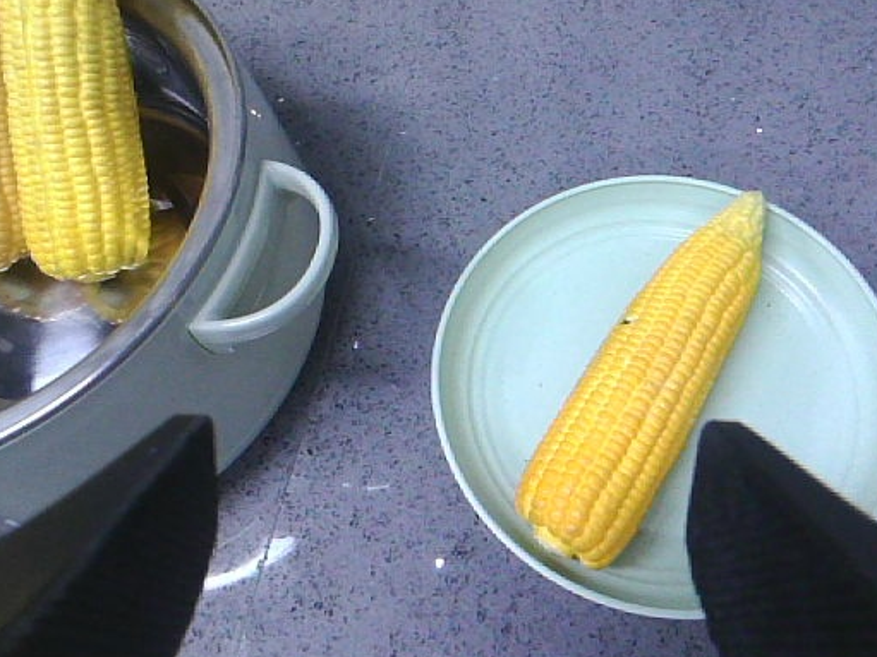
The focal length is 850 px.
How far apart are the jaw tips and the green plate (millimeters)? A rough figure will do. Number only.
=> 292
